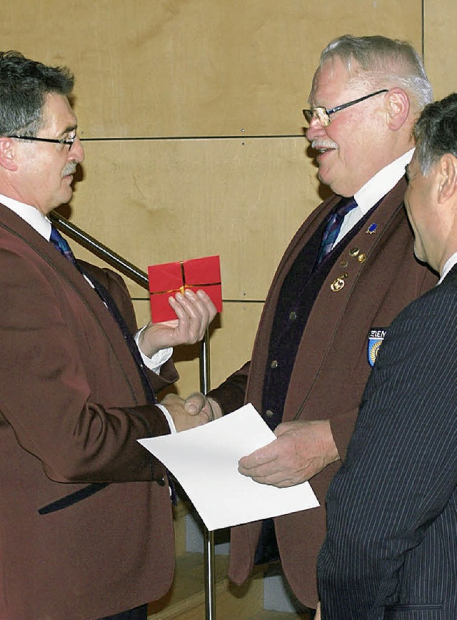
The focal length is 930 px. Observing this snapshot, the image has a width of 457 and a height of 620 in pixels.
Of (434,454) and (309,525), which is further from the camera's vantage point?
(309,525)

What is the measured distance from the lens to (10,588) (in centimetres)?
220

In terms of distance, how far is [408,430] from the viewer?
1353mm

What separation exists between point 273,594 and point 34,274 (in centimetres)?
215

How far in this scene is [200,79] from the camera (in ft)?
12.8

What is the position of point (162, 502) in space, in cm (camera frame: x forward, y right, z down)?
(240, -17, 50)

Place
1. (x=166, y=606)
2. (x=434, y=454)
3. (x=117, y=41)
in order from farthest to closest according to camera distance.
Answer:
1. (x=117, y=41)
2. (x=166, y=606)
3. (x=434, y=454)

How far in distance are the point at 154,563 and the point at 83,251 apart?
6.72 feet

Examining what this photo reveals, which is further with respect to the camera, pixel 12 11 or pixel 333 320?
pixel 12 11

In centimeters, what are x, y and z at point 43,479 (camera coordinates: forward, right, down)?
(219, -44, 40)

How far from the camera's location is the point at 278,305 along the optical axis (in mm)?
2479

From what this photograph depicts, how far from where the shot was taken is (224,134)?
3.90 m

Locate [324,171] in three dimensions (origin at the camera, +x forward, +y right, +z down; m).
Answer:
(2.42, 0.25, -0.36)

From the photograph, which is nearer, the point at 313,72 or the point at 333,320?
the point at 333,320

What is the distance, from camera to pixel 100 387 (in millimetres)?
2297

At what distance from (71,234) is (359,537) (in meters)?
2.61

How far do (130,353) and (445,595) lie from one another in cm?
119

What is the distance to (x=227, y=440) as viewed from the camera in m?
2.16

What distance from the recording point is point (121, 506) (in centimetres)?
230

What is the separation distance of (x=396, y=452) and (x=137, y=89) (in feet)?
9.70

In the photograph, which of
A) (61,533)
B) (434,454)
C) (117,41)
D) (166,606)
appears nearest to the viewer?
(434,454)

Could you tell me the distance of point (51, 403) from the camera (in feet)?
6.88

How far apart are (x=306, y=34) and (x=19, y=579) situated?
2453mm
